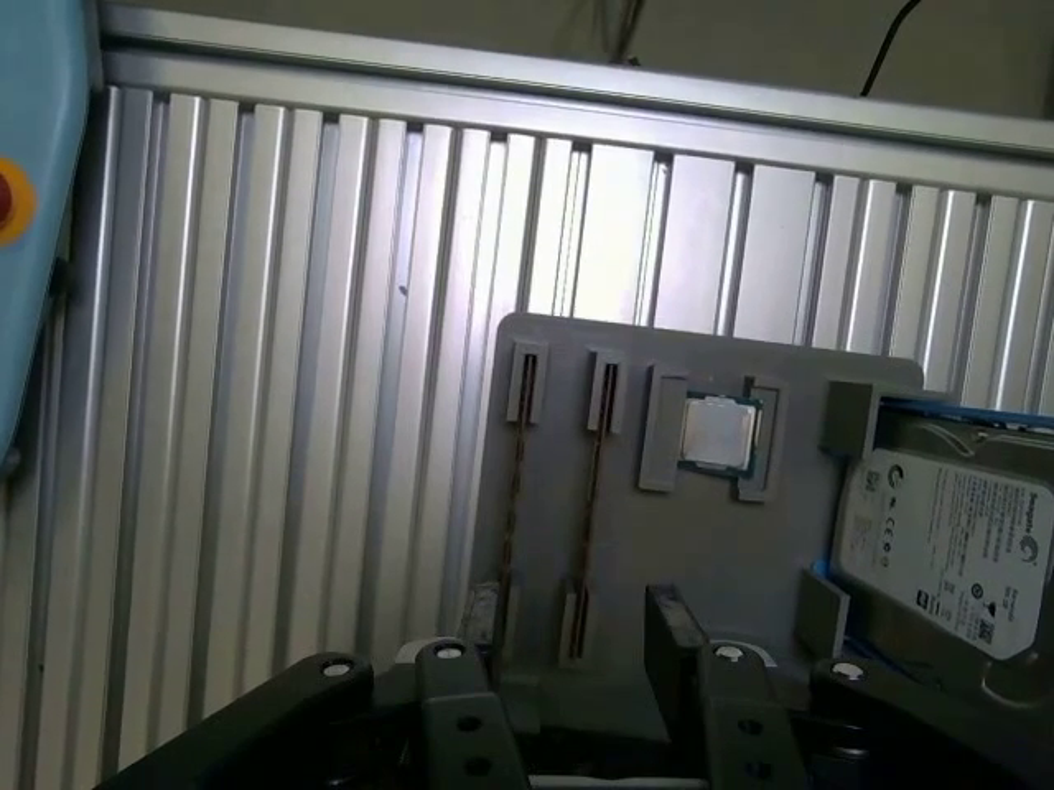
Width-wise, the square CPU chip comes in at thirty-four millimetres.
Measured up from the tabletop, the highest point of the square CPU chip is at eighteen millimetres.
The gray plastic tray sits three hundred eleven millimetres from the camera.
